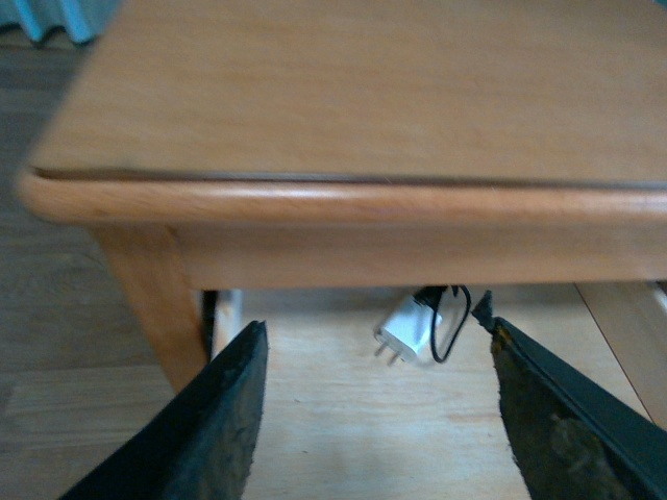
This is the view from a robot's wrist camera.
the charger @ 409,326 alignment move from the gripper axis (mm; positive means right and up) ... +57, -161
